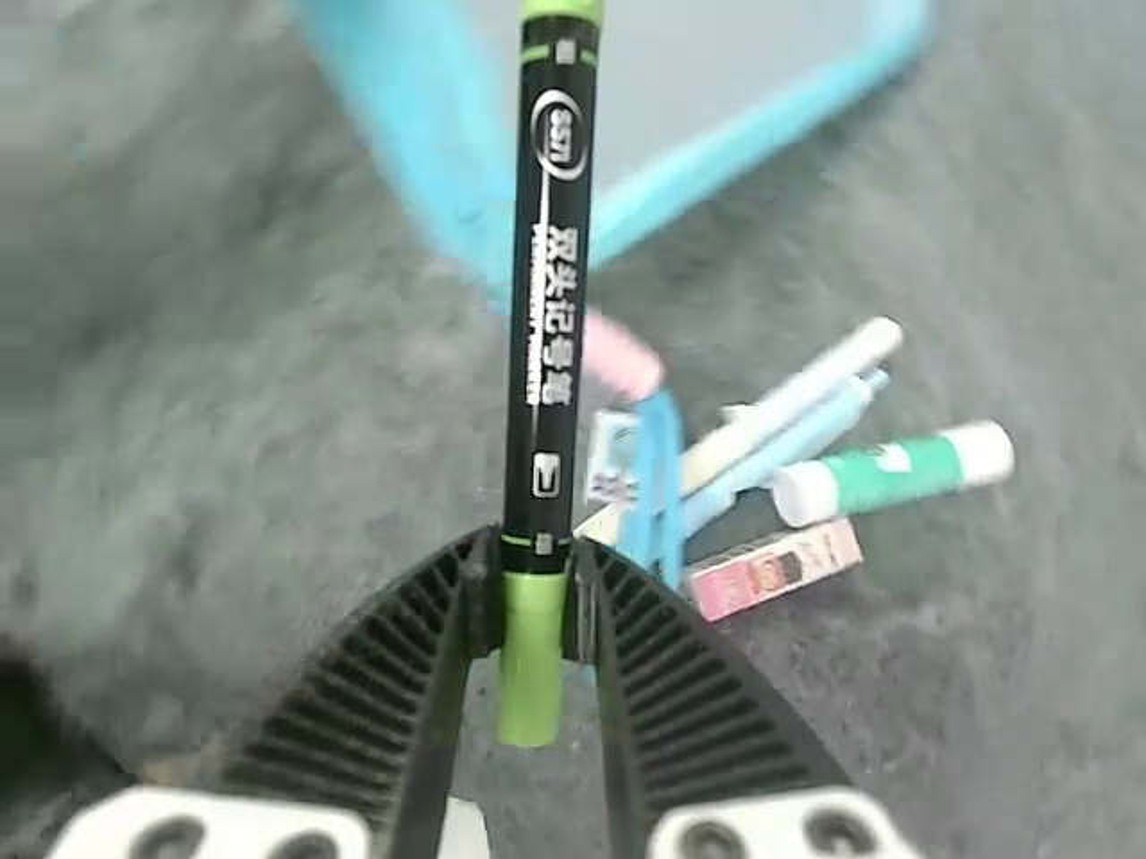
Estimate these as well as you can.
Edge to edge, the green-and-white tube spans 20 mm.
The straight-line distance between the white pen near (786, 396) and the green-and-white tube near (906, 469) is 45 mm.
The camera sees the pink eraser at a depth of 260 mm.
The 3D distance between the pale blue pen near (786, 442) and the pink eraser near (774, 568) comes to 42 mm.
